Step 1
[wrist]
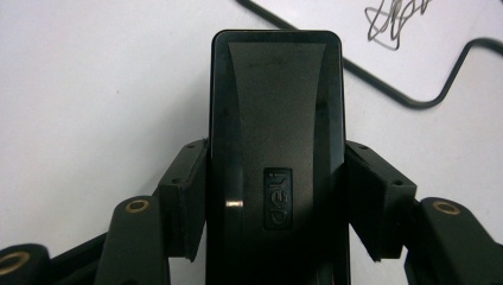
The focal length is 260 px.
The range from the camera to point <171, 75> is 0.160 meters.
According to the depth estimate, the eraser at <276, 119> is 0.084 meters from the camera.
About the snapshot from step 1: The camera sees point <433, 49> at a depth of 0.174 meters.
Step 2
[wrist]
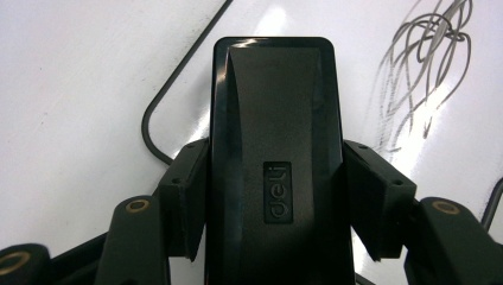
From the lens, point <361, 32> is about 0.139 meters away.
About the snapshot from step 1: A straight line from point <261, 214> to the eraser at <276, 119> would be 0.030 meters long.
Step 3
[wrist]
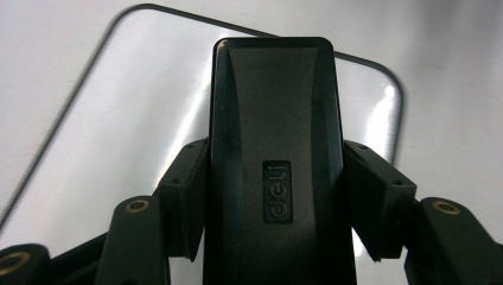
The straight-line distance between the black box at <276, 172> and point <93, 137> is 0.103 meters.
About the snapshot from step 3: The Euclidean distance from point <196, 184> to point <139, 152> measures 0.069 meters.
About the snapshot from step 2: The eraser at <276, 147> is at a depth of 0.083 meters.
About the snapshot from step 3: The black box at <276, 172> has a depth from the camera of 0.081 meters.
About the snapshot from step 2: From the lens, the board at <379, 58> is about 0.134 meters away.
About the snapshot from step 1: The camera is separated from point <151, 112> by 0.151 meters.
